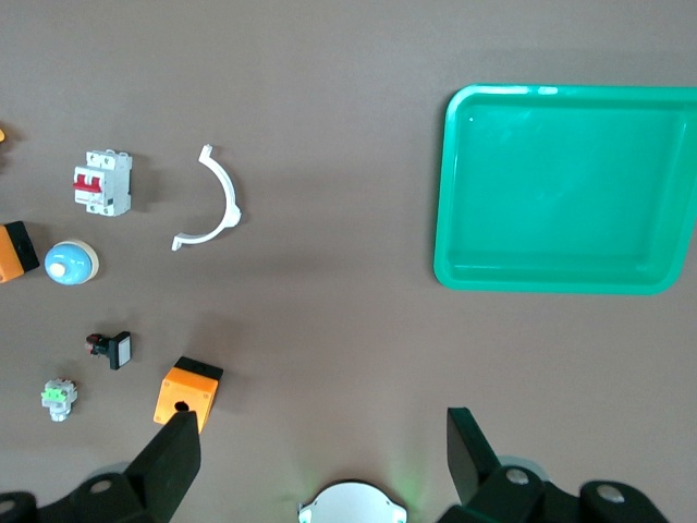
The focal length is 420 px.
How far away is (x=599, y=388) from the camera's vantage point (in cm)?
65.4

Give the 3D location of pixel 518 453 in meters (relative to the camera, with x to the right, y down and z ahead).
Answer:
(0.280, 0.318, 0.698)

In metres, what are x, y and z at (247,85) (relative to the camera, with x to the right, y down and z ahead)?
(-0.131, -0.225, 0.530)

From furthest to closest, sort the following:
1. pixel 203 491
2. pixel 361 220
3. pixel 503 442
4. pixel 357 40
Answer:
1. pixel 203 491
2. pixel 503 442
3. pixel 361 220
4. pixel 357 40

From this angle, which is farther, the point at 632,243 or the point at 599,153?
the point at 632,243

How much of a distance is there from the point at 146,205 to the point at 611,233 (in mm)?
645

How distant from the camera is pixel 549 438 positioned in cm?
68.7

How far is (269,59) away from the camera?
520 mm

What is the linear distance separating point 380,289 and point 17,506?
531 millimetres

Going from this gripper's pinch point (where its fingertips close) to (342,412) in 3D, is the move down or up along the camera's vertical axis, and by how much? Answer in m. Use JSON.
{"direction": "down", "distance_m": 0.182}

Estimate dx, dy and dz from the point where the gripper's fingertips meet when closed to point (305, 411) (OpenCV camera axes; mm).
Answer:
(-63, 181, 521)

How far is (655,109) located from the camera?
52.3 centimetres

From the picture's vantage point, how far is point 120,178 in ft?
1.79

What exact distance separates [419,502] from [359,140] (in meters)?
0.62

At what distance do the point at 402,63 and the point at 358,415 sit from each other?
52.3 centimetres

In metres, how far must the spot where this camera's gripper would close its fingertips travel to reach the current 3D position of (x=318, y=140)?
0.45

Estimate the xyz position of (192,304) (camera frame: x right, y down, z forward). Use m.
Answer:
(-0.238, 0.062, 0.630)

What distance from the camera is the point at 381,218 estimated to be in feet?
1.90

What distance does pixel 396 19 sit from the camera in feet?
1.65

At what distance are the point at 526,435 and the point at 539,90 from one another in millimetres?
526

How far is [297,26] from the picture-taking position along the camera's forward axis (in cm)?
50.7

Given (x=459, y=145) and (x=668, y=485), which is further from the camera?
(x=668, y=485)

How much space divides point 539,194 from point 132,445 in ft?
2.51

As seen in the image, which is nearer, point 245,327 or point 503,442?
point 245,327

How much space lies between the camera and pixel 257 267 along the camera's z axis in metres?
0.61

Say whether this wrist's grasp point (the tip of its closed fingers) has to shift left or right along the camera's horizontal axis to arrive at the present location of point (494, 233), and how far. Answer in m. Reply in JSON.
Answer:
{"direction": "right", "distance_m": 0.209}

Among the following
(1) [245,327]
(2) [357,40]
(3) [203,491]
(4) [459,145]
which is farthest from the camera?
(3) [203,491]
